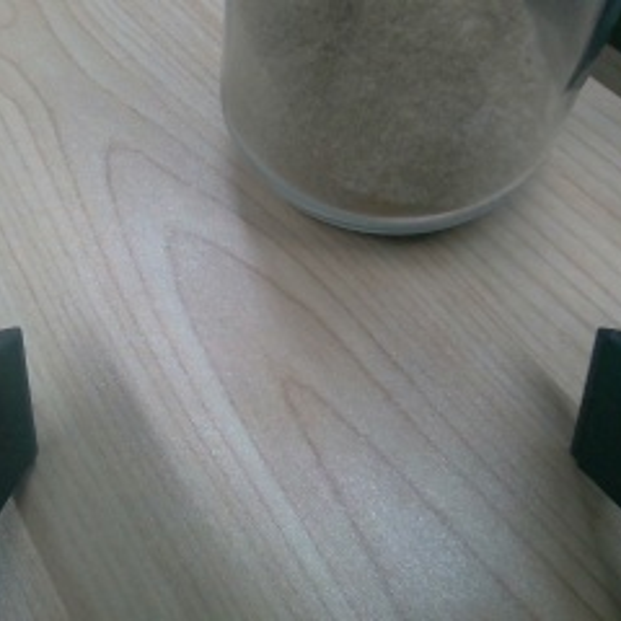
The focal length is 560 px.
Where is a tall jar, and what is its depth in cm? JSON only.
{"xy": [404, 117], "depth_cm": 9.4}
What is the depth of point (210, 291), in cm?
11.7
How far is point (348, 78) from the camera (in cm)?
9.1
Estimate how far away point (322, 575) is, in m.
0.09
